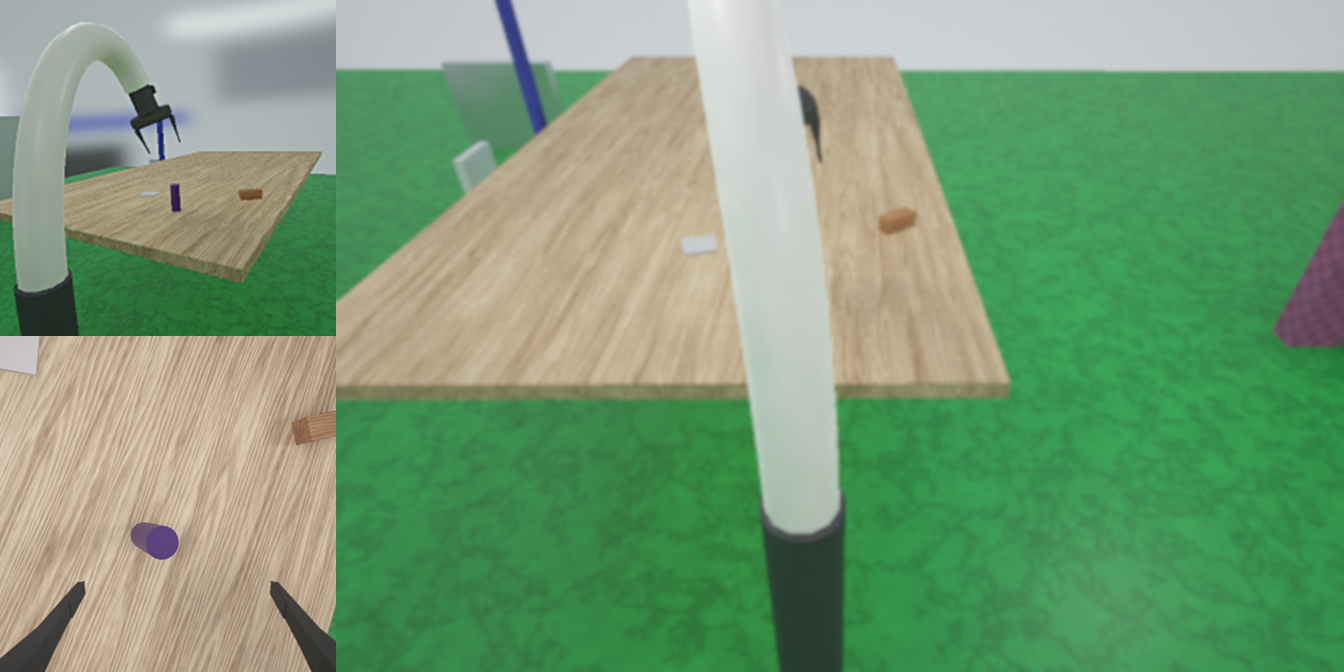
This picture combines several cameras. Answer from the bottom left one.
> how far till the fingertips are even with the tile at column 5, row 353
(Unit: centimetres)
19.2 cm
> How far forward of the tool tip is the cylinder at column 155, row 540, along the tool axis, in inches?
4.4 in
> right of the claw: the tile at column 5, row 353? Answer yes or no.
No
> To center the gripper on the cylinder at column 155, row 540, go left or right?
Left
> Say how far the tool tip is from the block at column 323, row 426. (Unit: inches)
12.8 in
